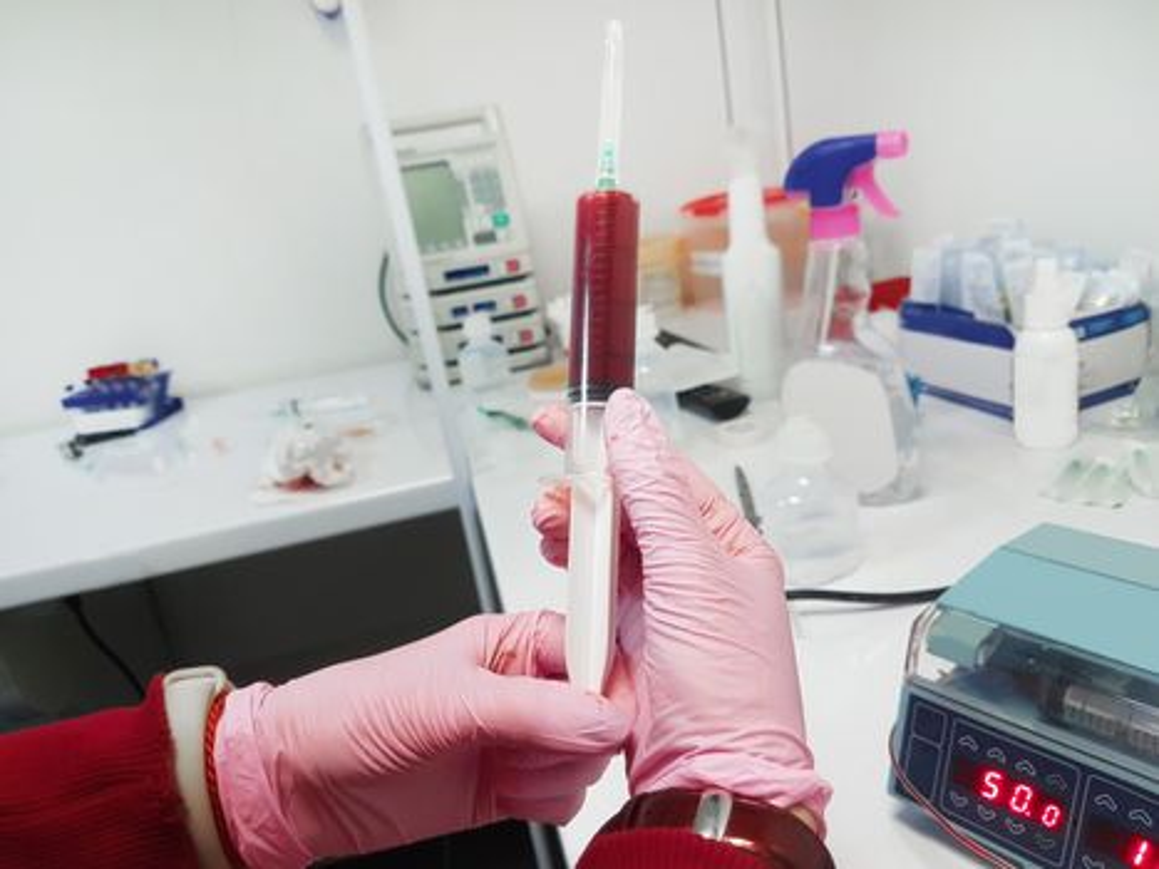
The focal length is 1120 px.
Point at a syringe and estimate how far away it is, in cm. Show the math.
Position in the image: (596, 383)
Edges: (586, 686), (611, 26)
Apparent span = sqrt((611 - 586)**2 + (686 - 26)**2) = 660 px
Physical span ~ 24.0 cm
Depth = focal length * physical span / apparent span = 1120 * 24.0 / 660 = 40.7 cm
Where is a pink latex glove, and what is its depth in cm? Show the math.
Position in the image: (693, 624)
Edges: (614, 396), (773, 803)
Apparent span = sqrt((773 - 614)**2 + (803 - 396)**2) = 437 px
Physical span ~ 15.0 cm
Depth = focal length * physical span / apparent span = 1120 * 15.0 / 437 = 38.4 cm
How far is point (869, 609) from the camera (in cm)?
48.1
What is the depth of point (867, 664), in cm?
44.8
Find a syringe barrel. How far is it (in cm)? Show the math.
Position in the image: (604, 296)
Edges: (596, 400), (609, 192)
Apparent span = sqrt((609 - 596)**2 + (400 - 192)**2) = 208 px
Physical span ~ 7.6 cm
Depth = focal length * physical span / apparent span = 1120 * 7.6 / 208 = 40.9 cm
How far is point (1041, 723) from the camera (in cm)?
35.3
